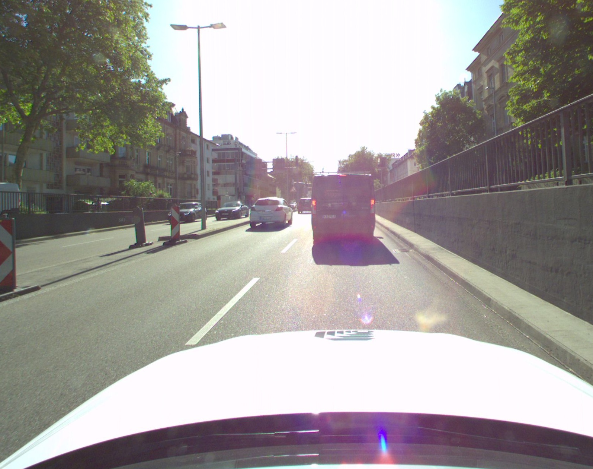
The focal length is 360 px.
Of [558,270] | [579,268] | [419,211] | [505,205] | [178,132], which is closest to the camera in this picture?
[579,268]

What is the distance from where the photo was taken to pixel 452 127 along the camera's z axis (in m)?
38.3

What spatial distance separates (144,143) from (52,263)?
23070 mm

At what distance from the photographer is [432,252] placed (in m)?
8.20

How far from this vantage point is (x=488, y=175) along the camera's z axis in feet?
21.1

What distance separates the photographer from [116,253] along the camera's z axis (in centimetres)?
1097

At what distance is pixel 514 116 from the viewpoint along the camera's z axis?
13264mm

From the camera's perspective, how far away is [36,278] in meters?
7.56

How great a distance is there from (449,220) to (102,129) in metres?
31.4

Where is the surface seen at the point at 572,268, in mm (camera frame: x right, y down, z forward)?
(3046, 372, 3691)

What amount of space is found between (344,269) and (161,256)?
194 inches

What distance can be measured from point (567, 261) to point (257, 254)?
7171mm

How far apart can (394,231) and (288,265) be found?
6.29 meters

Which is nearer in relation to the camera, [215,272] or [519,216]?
[519,216]

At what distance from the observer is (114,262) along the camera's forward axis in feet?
29.6

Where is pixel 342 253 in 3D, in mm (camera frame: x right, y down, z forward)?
(1258, 459, 9418)

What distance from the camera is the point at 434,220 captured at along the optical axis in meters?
9.40

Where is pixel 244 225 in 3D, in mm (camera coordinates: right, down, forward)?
(-2532, -516, 19154)

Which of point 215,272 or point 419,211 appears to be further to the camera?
point 419,211

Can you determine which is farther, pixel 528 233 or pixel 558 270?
pixel 528 233

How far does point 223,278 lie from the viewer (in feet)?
22.9

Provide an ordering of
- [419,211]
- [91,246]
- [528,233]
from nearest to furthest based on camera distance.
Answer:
1. [528,233]
2. [419,211]
3. [91,246]

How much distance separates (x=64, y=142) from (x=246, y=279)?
129 ft
